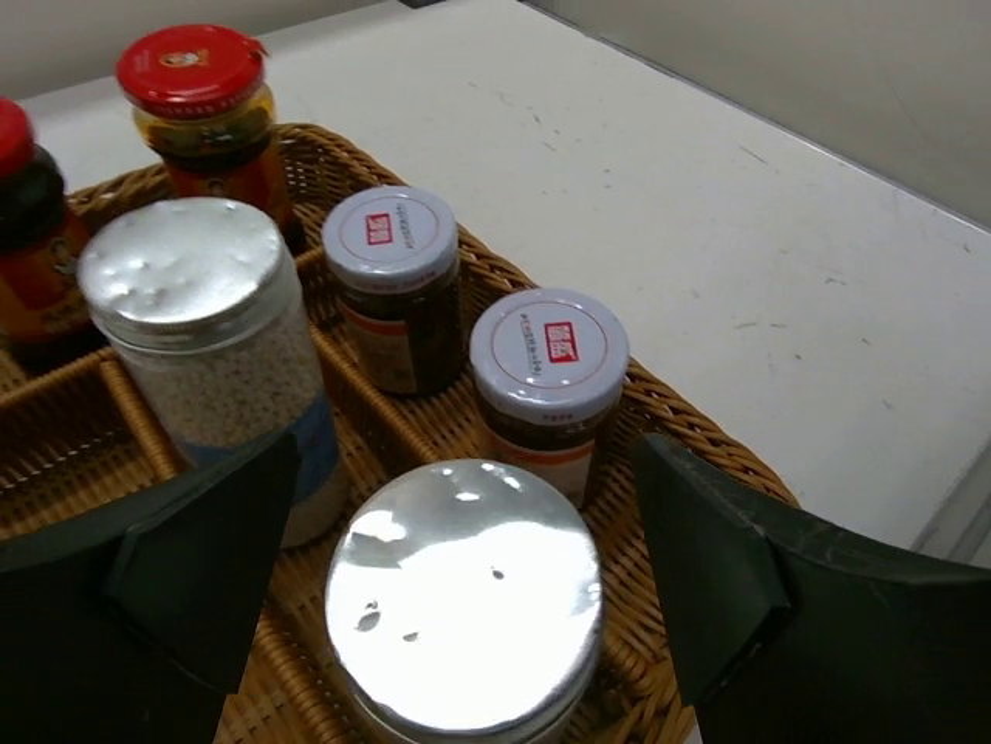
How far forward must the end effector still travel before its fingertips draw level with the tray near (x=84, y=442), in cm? 8.0 cm.
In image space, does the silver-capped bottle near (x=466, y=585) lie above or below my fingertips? In the shot, the silver-capped bottle near (x=466, y=585) is below the fingertips.
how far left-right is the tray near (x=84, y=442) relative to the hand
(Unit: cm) Looks like 19.2 cm to the left.
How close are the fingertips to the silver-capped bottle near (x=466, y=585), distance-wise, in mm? I'd put it at 37 mm.
